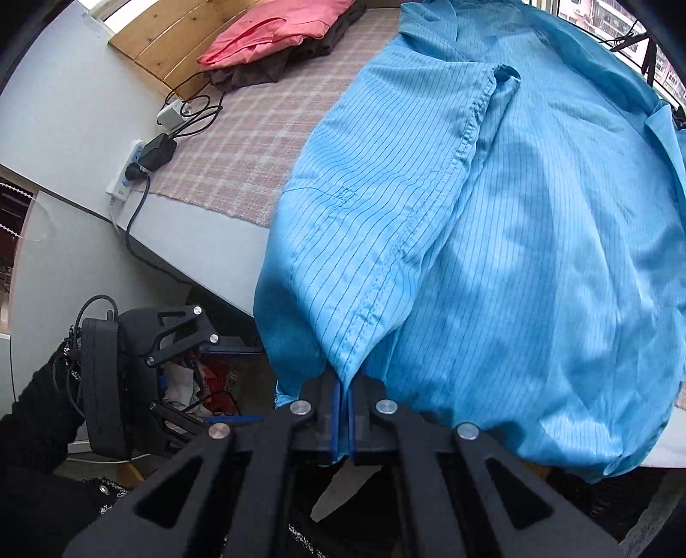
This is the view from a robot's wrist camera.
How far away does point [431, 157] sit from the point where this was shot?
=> About 17.3cm.
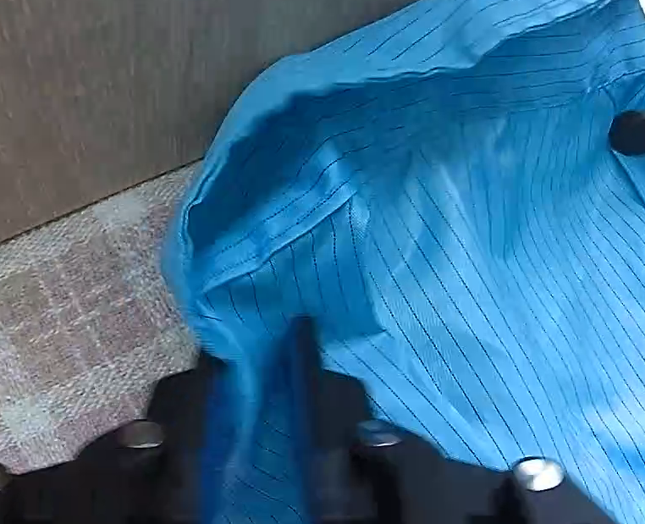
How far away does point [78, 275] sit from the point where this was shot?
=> About 12.4cm.
